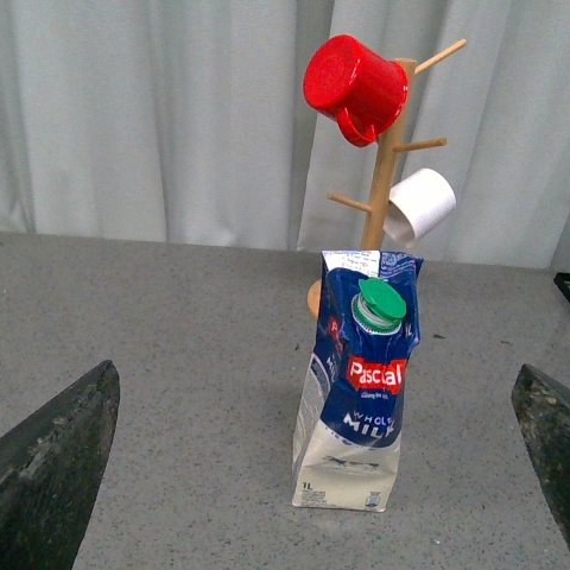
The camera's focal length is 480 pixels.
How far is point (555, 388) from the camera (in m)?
0.09
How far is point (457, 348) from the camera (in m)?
0.55
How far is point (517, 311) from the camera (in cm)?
62.0
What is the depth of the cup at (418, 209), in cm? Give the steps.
True size ≈ 6.3 cm
Edge pixels: (397, 185), (434, 227)
Size in pixels = sqrt((434 - 397)^2 + (227 - 185)^2) = 56 px
Distance = focal length * true size / size in pixels = 480 * 6.3 / 56 = 54.0 cm
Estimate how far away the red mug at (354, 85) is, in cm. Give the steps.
True size ≈ 9.2 cm
Edge pixels: (317, 50), (393, 121)
Size in pixels = sqrt((393 - 317)^2 + (121 - 50)^2) = 104 px
Distance = focal length * true size / size in pixels = 480 * 9.2 / 104 = 42.5 cm
